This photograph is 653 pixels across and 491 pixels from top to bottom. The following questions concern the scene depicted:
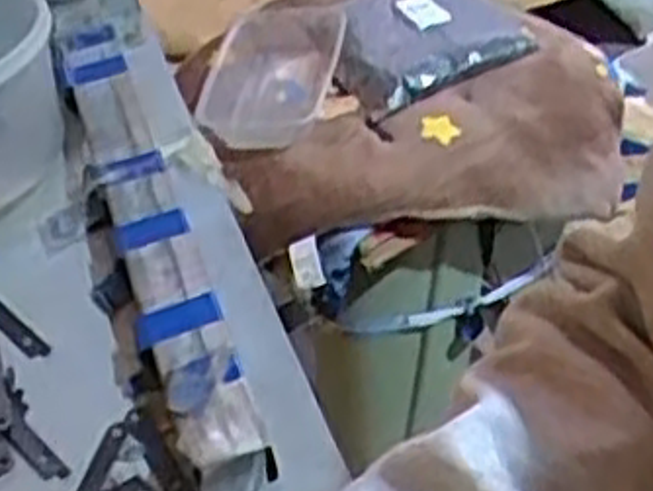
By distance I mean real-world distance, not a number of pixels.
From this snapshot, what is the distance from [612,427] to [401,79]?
770mm

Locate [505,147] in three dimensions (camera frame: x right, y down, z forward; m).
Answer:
(0.150, -0.082, 1.025)

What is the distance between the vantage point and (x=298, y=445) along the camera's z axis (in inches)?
17.03

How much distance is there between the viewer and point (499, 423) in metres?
0.34

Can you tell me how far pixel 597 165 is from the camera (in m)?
1.05

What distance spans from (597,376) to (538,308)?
4.3cm

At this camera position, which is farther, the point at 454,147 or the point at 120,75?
the point at 454,147

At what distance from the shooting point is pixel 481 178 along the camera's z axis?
99.9 cm

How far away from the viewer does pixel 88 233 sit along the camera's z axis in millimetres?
540

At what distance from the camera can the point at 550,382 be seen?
13.98 inches

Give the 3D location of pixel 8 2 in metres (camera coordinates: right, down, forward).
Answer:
(-0.175, -0.133, 0.672)

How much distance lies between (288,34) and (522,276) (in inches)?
12.42

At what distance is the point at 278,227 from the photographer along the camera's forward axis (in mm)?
1005

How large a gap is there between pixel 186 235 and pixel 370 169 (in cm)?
51.7

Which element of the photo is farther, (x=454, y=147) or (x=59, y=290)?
(x=454, y=147)

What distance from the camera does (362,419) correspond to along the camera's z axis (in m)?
1.27

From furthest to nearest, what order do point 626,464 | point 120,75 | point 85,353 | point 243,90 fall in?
point 243,90, point 120,75, point 85,353, point 626,464

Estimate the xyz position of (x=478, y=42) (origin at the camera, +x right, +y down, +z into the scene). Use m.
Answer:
(0.136, -0.182, 1.098)

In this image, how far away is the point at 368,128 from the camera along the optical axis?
106.0 centimetres

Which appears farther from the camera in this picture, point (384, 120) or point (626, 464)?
point (384, 120)

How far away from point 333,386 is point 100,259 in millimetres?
773

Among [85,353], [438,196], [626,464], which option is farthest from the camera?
[438,196]

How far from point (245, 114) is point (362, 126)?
0.350 ft
